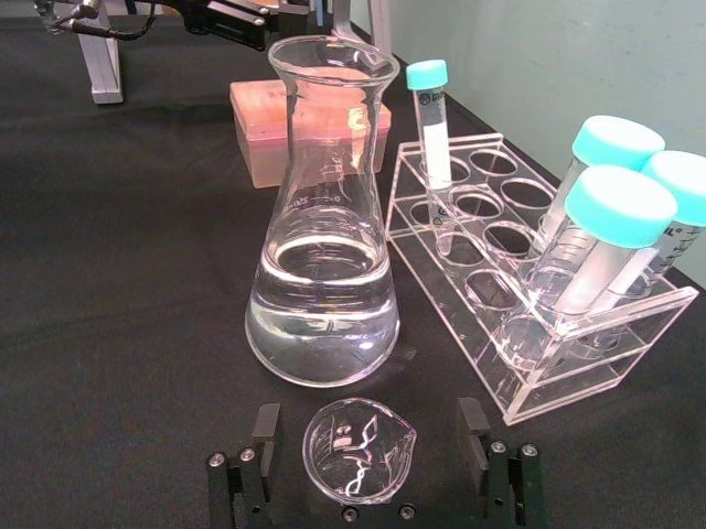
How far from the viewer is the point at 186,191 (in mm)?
338

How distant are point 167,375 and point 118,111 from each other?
0.316 meters

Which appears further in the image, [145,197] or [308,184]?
[145,197]

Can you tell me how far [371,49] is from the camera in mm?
155

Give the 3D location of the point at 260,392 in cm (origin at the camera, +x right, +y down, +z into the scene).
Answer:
(-4.6, 6.4, 21.9)

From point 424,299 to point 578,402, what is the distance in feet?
0.336

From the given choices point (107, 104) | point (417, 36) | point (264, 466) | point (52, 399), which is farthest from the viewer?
point (417, 36)

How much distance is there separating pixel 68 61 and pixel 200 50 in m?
0.150

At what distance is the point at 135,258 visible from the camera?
0.282 metres

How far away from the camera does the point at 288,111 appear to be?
15.4 centimetres

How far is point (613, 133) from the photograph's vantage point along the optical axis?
0.185m

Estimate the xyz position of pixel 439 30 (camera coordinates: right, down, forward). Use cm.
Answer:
(21.9, -58.7, 107.2)

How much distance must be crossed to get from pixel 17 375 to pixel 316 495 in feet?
0.531

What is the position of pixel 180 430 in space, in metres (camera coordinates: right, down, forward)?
(-0.080, 0.077, 0.202)

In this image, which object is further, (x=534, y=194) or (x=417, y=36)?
(x=417, y=36)

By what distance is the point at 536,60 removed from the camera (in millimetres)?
826

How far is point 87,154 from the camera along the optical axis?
0.364 meters

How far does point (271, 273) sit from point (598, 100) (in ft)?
2.499

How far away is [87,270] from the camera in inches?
10.67

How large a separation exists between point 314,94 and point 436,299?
6.71 inches

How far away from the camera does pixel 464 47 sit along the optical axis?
1003 millimetres

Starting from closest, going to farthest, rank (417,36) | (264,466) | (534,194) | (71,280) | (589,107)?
(264,466), (71,280), (534,194), (589,107), (417,36)
